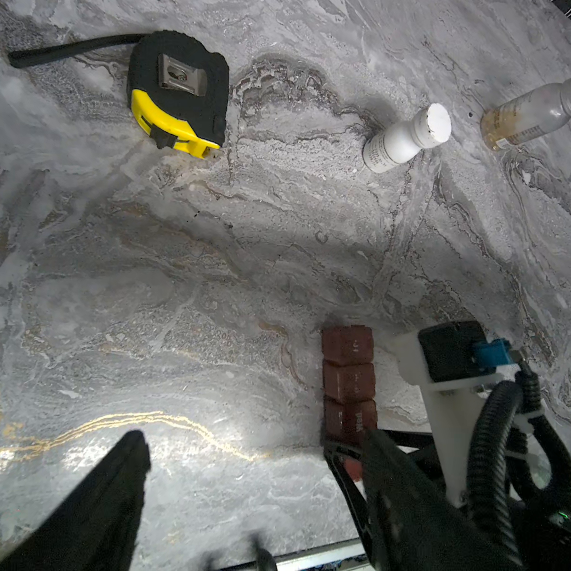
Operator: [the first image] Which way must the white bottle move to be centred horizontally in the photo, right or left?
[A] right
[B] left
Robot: [B]
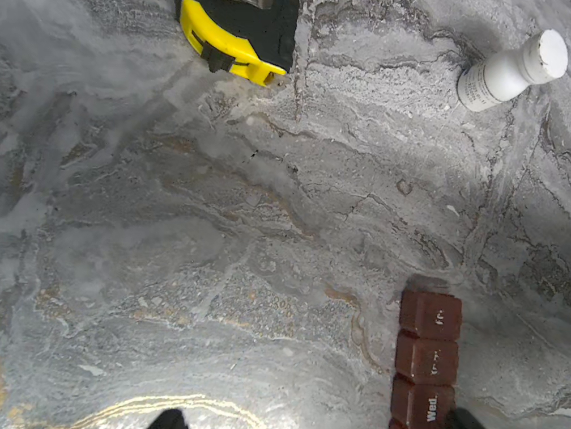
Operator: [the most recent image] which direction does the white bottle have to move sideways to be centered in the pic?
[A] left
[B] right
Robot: [A]
